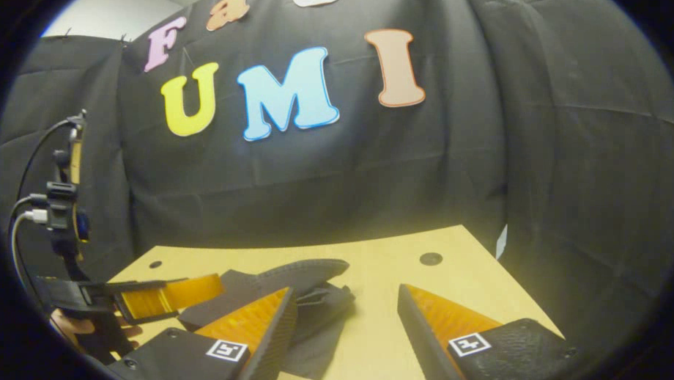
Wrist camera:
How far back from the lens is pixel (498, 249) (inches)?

27.8

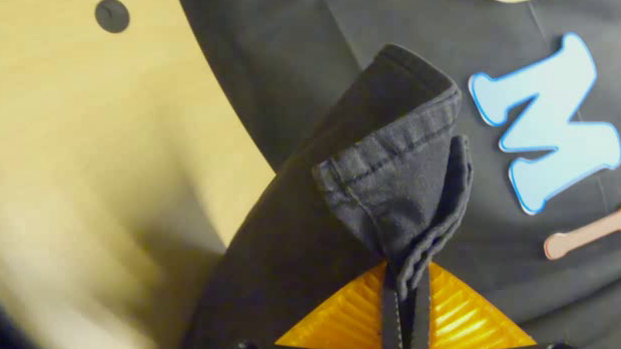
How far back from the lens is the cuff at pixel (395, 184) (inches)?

5.1

